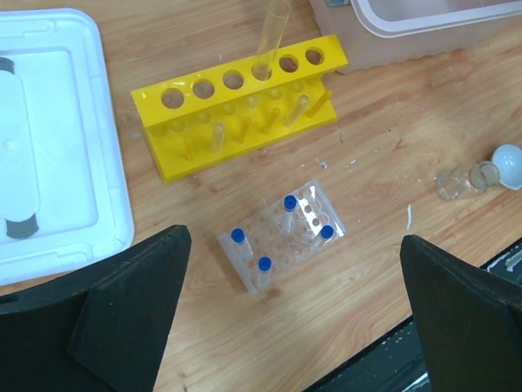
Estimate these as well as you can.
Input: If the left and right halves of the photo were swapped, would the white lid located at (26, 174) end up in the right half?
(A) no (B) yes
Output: B
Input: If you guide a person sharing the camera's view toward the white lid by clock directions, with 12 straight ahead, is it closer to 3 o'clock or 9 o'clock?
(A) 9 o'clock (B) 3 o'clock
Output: A
